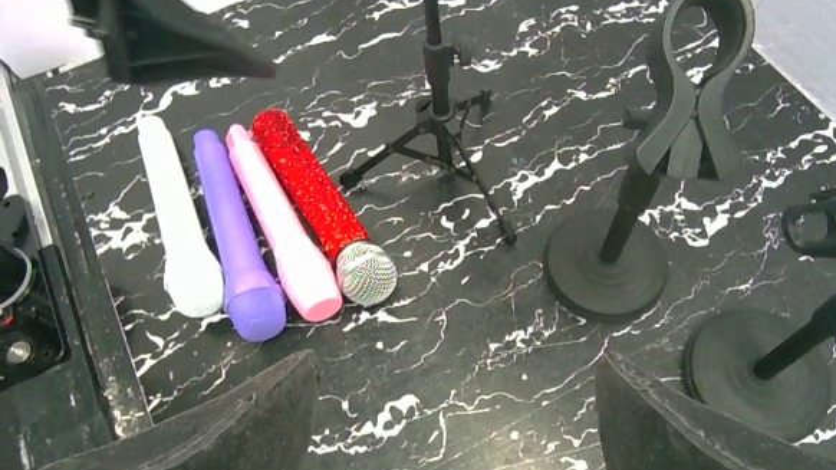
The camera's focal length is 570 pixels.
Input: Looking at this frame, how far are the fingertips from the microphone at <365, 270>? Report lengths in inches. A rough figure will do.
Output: ~13 in
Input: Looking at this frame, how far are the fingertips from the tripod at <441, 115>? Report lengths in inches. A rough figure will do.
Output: ~14 in
